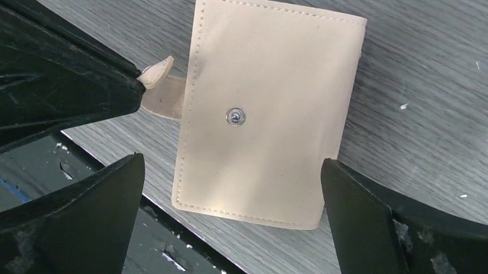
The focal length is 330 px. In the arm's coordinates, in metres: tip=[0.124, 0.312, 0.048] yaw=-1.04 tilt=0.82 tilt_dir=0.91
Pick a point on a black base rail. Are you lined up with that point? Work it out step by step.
Black base rail: at (163, 264)
Where the gripper would land if lowered straight down: (233, 163)
Error right in the image: about -0.061 m
Error up in the image: about -0.081 m
Image right, in the arm's axes = (cos(yaw), sin(yaw)) = (cos(-1.04), sin(-1.04)) = (0.506, -0.862)
Image up, in the arm's axes = (-sin(yaw), cos(yaw)) = (0.862, 0.506)
Move = error right * image right + error up * image up = -0.061 * (0.506, -0.862) + (-0.081) * (0.862, 0.506) = (-0.101, 0.012) m
Goal = tip + move = (0.124, 0.312) + (-0.101, 0.012) = (0.023, 0.324) m
Distance to move = sqrt((-0.101)^2 + 0.012^2) = 0.102 m
Lined up (within 0.02 m)? 0.102 >= 0.02, so no
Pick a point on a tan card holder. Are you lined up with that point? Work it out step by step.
Tan card holder: at (270, 97)
Where the gripper would land if lowered straight down: (233, 163)
Error right in the image: about 0.016 m
Error up in the image: about 0.031 m
Image right, in the arm's axes = (cos(yaw), sin(yaw)) = (cos(-1.04), sin(-1.04)) = (0.506, -0.862)
Image up, in the arm's axes = (-sin(yaw), cos(yaw)) = (0.862, 0.506)
Move = error right * image right + error up * image up = 0.016 * (0.506, -0.862) + 0.031 * (0.862, 0.506) = (0.035, 0.002) m
Goal = tip + move = (0.124, 0.312) + (0.035, 0.002) = (0.159, 0.314) m
Distance to move = sqrt(0.035^2 + 0.002^2) = 0.035 m
Lined up (within 0.02 m)? 0.035 >= 0.02, so no
